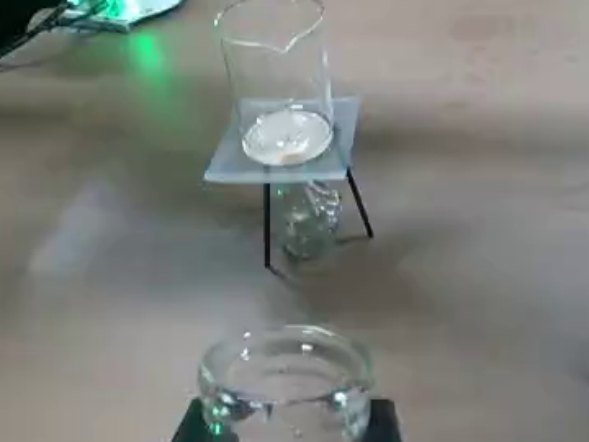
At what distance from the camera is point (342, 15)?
1011mm

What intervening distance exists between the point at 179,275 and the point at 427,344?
0.861ft

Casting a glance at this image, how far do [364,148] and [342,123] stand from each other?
17.7 centimetres

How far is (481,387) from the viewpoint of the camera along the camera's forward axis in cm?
51.7

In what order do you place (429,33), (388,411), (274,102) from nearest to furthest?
1. (388,411)
2. (274,102)
3. (429,33)

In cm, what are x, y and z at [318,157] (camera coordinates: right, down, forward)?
(2.2, -5.6, 55.8)

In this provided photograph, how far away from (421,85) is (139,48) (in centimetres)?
47.0

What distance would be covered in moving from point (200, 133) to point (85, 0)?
1.345 feet

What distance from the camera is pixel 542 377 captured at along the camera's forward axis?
0.51 metres

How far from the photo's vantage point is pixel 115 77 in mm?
970

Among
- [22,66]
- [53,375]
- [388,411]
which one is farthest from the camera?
[22,66]

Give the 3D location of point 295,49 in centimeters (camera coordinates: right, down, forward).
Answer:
(0.1, -13.7, 50.3)

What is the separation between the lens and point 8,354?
620mm

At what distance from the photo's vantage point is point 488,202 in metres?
0.67

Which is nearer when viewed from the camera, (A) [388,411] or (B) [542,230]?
(A) [388,411]

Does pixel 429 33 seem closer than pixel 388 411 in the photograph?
No

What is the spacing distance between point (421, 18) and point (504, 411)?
2.172 ft

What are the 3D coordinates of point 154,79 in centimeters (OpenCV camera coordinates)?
(-20.6, -21.1, 95.0)

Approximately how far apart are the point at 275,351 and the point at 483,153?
62.2 cm

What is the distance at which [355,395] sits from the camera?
136 mm

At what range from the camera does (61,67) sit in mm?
1020

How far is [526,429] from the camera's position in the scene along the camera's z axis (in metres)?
0.48

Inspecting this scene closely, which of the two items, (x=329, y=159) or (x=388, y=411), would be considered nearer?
(x=388, y=411)
